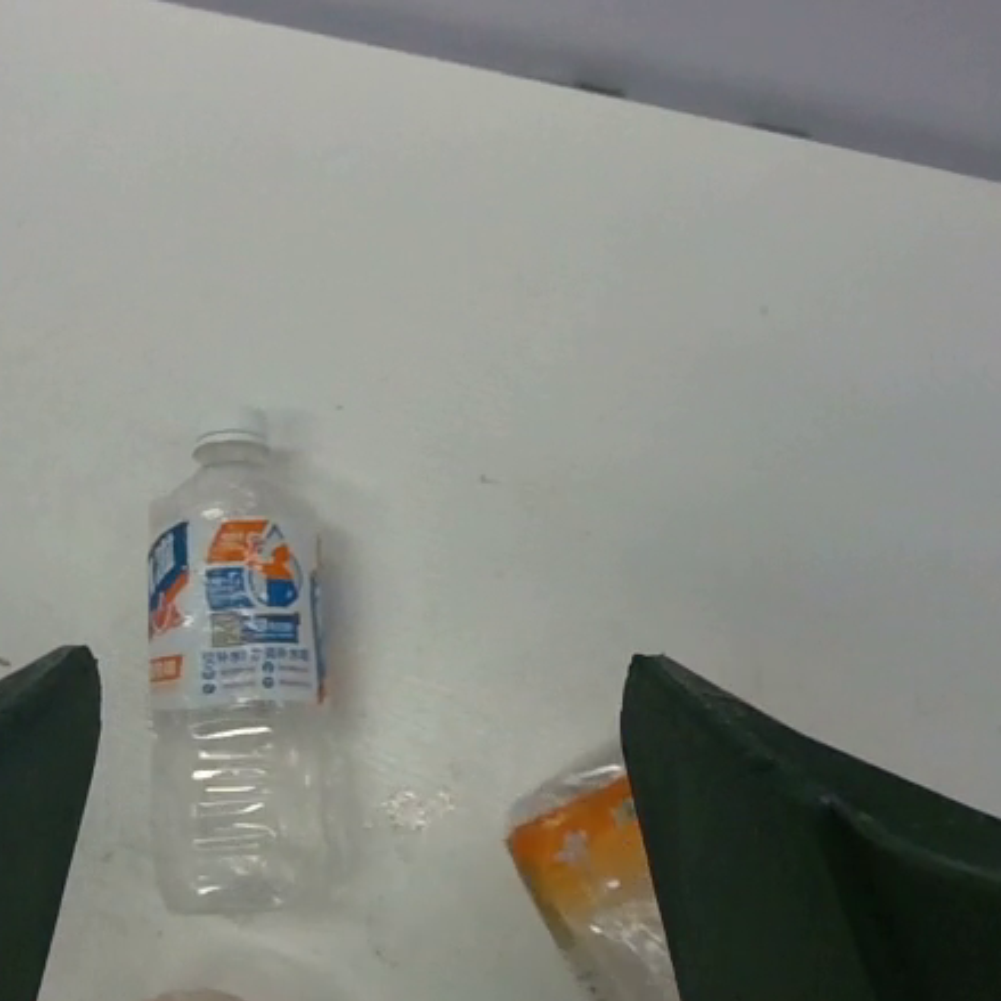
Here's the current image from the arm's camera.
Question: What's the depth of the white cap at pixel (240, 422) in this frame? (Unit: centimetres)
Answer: 42.0

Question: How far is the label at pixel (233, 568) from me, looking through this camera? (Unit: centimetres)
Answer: 36.4

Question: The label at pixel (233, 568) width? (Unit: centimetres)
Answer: 6.2

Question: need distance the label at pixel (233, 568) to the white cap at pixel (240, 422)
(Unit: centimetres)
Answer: 8.3

